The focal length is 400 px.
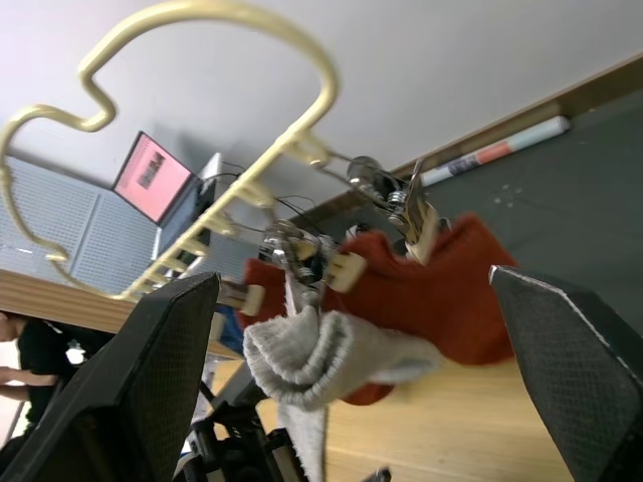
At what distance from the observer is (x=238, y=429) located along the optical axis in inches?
8.84

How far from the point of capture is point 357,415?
1.410 ft

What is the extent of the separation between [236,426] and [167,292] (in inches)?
6.83

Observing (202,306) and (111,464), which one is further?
(202,306)

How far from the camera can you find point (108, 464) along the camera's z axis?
0.198 feet

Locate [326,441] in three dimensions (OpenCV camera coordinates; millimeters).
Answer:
(5, 231, 445)

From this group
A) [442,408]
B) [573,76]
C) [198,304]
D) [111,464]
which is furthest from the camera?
[573,76]

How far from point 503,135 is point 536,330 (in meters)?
1.227

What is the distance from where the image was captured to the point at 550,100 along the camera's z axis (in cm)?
103.0

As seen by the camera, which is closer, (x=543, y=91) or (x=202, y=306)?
(x=202, y=306)

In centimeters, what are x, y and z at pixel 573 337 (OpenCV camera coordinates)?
(4.7, 1.8, 7.2)

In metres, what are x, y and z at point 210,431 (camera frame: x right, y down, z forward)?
(-0.059, 0.103, 0.208)

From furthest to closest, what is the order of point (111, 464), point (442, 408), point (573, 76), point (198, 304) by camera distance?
point (573, 76)
point (442, 408)
point (198, 304)
point (111, 464)

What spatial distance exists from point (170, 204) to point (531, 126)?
1.199 meters

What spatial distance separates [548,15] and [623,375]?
1.017 meters

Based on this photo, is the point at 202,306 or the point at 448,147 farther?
the point at 448,147

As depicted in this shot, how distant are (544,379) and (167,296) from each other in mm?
79

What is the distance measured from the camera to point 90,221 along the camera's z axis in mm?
1578

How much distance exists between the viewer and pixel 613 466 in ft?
0.209

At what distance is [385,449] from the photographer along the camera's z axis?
386 mm

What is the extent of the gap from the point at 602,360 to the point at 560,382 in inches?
0.51

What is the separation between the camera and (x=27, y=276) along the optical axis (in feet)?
1.703

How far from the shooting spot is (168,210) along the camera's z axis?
1427 millimetres
